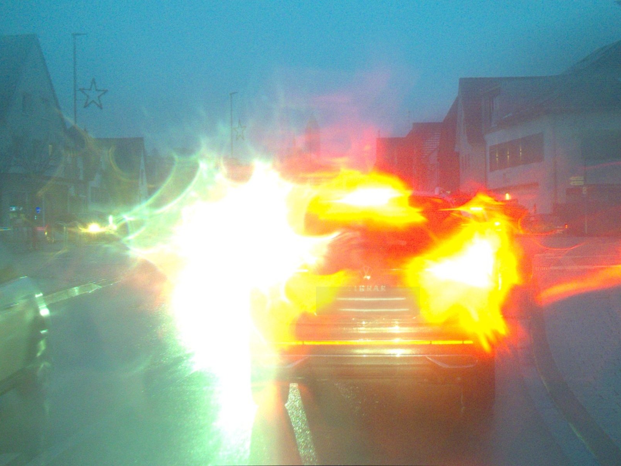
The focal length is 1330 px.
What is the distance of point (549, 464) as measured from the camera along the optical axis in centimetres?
804

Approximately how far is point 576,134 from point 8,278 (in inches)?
2800

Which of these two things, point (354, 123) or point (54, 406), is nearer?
point (354, 123)

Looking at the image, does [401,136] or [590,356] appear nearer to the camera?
[401,136]

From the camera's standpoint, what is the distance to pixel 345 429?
29.8ft

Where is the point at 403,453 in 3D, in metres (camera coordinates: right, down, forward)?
(0.59, 1.40, 8.52)

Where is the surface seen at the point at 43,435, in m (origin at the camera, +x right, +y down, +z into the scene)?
(-1.84, 1.39, 9.21)

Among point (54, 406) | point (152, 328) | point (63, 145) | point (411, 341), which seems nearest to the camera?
point (411, 341)

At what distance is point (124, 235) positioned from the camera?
61875 mm

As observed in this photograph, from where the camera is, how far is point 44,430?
936 centimetres

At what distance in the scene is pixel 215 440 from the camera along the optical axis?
883 centimetres

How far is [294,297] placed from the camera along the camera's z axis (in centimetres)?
909

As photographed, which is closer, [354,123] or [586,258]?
[354,123]

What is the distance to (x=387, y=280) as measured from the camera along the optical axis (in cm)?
906

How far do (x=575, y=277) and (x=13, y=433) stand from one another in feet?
55.5

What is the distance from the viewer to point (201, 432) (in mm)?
9072

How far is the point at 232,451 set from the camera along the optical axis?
8424mm

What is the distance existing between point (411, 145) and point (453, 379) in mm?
1591

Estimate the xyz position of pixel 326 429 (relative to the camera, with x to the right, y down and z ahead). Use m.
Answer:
(0.11, 1.33, 9.05)

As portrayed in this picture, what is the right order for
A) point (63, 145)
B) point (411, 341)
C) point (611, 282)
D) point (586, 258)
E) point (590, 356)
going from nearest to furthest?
point (411, 341) → point (590, 356) → point (611, 282) → point (586, 258) → point (63, 145)

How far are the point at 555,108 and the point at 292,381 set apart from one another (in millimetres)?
70892

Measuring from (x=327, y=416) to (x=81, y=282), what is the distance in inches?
593

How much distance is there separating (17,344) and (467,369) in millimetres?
3231
